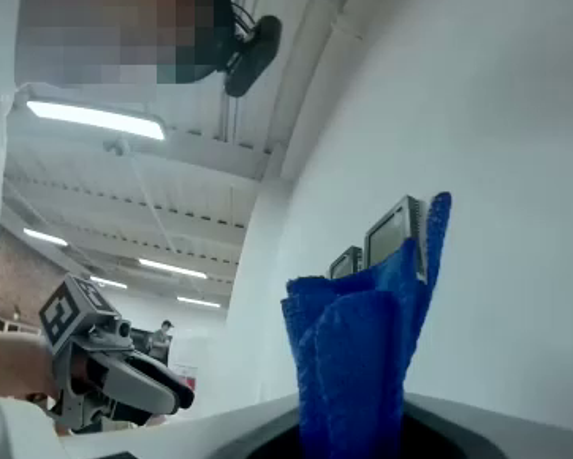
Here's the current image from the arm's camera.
Quick one: the panels seen at column 393, row 236 or the spot at column 570, row 208, which is farther out from the camera?
the panels seen at column 393, row 236
Quick one: the cloth seen at column 345, row 382 or the spot at column 516, row 135, which is farther out from the camera?
the spot at column 516, row 135
Quick one: the spot at column 315, row 388 or the spot at column 478, row 78, which is farther out from the camera?
the spot at column 478, row 78
Quick one: the spot at column 475, row 303 or the spot at column 432, row 184, which is farther out from the camera?
the spot at column 432, row 184
How far does the spot at column 508, row 246 lie from the point of view of this shot, in centimeters?
9.1 cm
